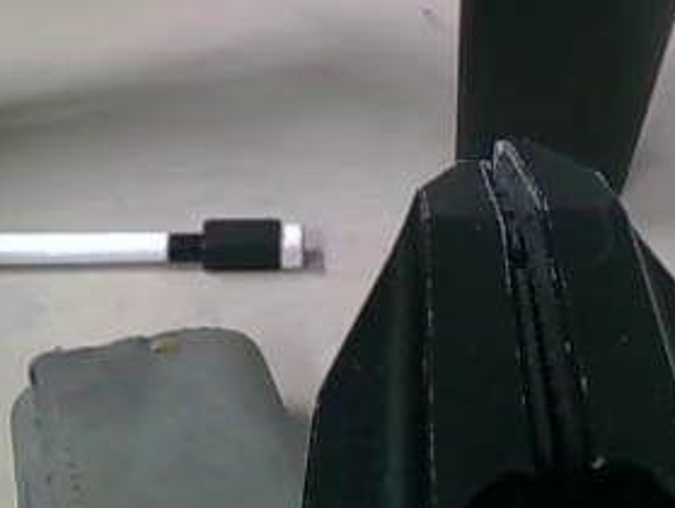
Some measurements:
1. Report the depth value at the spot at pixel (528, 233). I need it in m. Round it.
It's about 0.08 meters away.
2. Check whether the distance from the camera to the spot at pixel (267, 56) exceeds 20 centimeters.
Yes
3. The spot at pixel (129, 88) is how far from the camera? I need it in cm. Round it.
Its depth is about 34 centimeters.
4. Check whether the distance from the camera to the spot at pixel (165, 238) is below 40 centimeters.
Yes
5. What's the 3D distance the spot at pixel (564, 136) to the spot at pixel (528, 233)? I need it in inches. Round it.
It comes to 8 inches.
